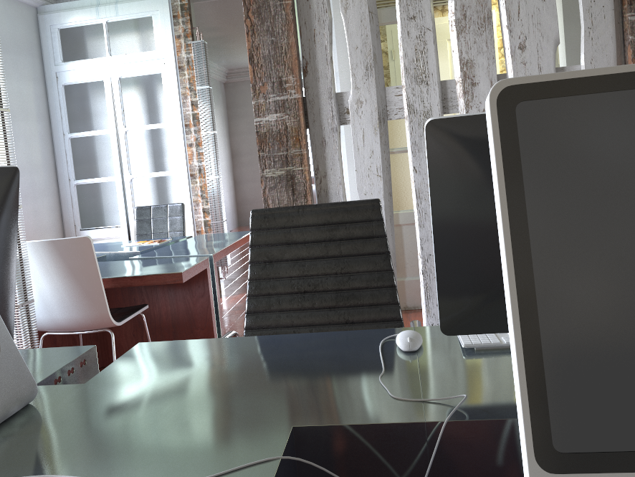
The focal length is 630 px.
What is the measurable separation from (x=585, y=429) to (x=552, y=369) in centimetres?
5

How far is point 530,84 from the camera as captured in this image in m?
0.54

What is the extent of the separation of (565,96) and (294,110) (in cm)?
176

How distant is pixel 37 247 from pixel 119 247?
1718 mm

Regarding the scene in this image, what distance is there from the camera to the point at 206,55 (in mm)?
5464

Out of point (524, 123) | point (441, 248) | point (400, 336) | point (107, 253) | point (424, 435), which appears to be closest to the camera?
point (524, 123)

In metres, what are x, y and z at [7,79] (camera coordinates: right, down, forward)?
(-2.56, -1.31, 5.11)

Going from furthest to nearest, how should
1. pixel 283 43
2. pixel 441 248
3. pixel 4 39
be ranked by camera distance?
1. pixel 4 39
2. pixel 283 43
3. pixel 441 248

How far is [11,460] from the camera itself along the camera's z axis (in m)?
1.03

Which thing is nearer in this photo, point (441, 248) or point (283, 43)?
point (441, 248)

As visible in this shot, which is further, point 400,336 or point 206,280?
point 206,280

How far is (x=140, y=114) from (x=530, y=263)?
19.3 feet

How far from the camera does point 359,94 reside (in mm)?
2249

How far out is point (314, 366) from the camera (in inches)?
53.1

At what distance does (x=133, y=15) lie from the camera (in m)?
5.49

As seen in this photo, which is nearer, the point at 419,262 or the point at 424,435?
the point at 424,435

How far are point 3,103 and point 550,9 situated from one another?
2107 mm

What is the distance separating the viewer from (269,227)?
2.01 metres

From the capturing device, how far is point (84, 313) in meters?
3.00

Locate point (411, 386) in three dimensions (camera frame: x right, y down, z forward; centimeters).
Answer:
(17, 27, 119)

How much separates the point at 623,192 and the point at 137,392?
40.8 inches

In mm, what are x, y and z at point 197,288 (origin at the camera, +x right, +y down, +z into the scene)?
(-699, 291, 3693)

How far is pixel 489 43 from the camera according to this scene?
7.13 ft
